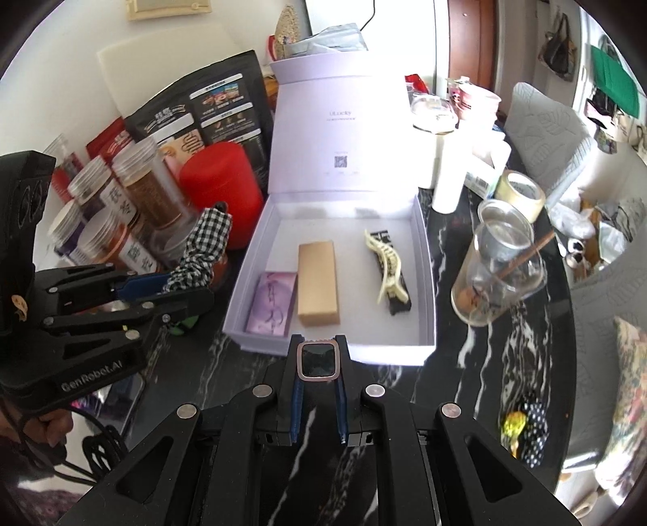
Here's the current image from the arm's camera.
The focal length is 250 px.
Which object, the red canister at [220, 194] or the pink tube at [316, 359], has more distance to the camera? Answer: The red canister.
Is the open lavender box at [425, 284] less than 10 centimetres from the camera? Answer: No.
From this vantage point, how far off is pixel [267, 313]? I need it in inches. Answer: 11.8 inches.
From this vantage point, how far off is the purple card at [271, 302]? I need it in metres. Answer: 0.308 metres.
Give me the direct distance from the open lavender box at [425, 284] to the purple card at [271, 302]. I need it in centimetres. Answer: 18.8 centimetres.
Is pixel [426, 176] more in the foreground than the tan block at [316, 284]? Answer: No.
